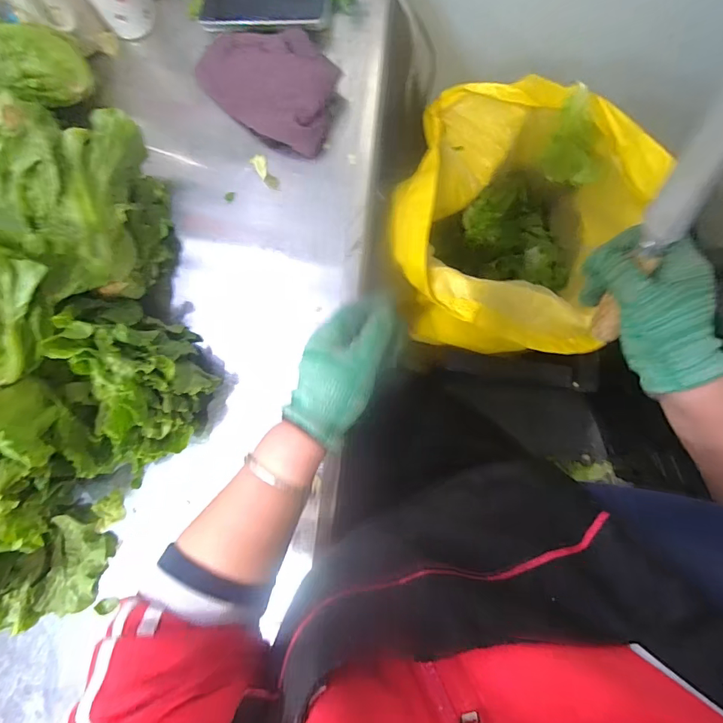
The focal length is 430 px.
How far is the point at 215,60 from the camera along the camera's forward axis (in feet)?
1.660

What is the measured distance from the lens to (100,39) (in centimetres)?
53.7

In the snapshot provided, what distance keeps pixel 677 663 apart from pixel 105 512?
0.529 meters

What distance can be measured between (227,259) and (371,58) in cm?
43.7

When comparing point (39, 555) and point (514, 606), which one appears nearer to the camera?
point (514, 606)

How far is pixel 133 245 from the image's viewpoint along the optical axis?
18.65 inches

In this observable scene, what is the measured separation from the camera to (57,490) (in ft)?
1.383

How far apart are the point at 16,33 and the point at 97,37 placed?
0.332 ft

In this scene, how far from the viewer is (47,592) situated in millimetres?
477

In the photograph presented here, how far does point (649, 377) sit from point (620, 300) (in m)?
0.063

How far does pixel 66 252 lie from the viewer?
15.05 inches

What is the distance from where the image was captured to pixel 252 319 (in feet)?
2.921

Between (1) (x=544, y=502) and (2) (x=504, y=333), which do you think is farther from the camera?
(2) (x=504, y=333)

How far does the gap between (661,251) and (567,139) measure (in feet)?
1.148

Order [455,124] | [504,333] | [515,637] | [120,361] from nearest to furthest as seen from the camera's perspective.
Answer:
1. [515,637]
2. [120,361]
3. [504,333]
4. [455,124]

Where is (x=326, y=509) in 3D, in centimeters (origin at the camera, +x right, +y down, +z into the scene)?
(-3.7, 15.4, 44.6)

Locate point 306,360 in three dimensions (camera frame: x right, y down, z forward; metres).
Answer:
(-0.043, -0.001, 0.335)

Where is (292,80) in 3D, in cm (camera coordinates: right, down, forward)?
(-7.9, -32.0, 48.6)

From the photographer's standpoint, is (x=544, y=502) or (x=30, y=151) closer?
(x=544, y=502)

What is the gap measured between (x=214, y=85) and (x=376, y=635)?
58.9cm

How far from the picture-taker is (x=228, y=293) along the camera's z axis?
842 mm

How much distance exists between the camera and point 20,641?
0.489 metres

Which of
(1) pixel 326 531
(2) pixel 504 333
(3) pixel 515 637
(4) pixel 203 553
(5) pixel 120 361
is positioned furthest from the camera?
(2) pixel 504 333
